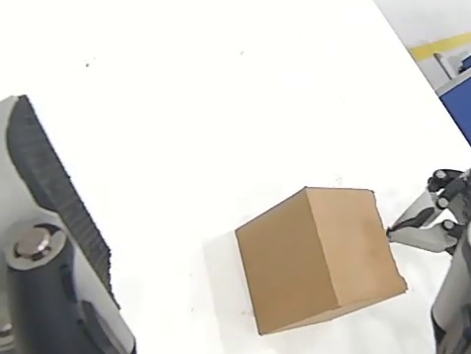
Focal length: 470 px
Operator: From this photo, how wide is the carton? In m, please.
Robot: About 0.109 m
